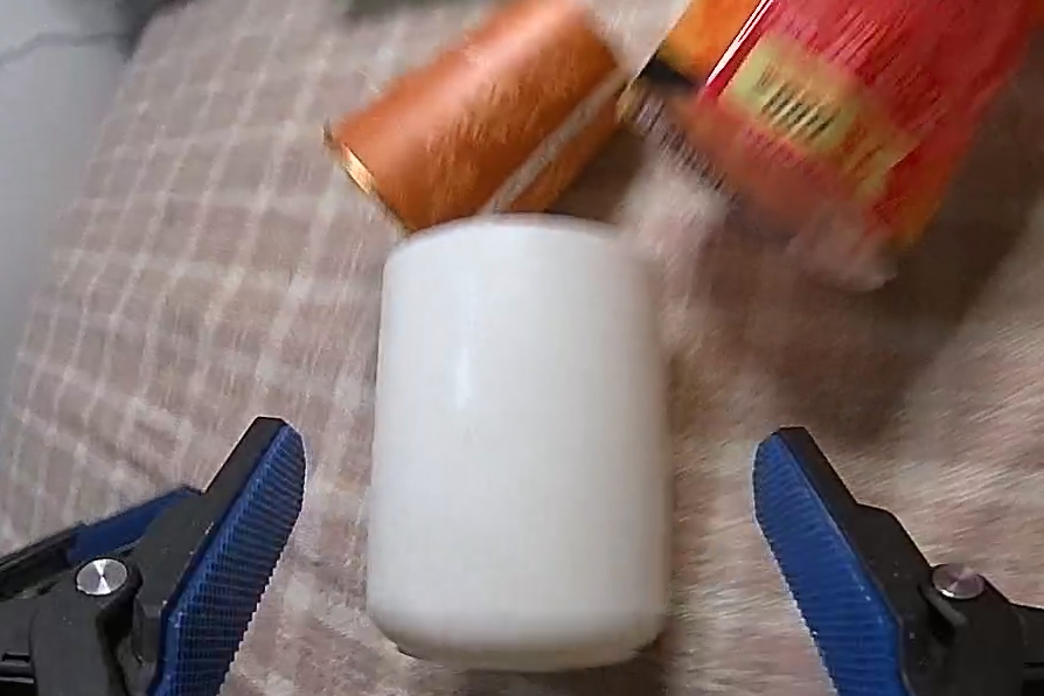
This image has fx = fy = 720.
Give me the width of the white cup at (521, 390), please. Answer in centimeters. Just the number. 6.5
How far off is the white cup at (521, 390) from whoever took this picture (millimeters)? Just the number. 146
